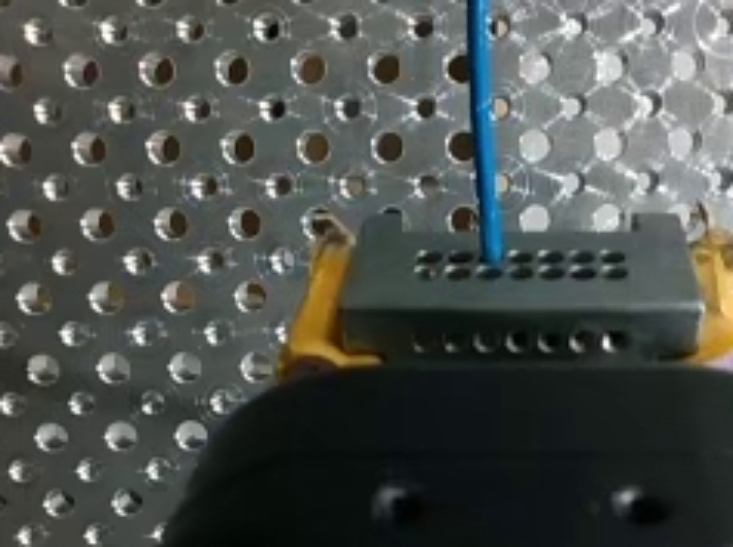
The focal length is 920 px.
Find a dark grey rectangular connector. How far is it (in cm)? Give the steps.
Location: (592, 298)
Endpoints: (344, 290), (697, 286)
Span in the image = √((697 − 344)² + (290 − 286)²) = 353 px
Real span ≈ 4.7 cm
Distance = focal length × real span / span in the image = 920 × 4.7 / 353 = 12.2 cm
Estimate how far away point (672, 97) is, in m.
0.25
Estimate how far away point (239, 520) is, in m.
0.08
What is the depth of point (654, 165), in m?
0.25
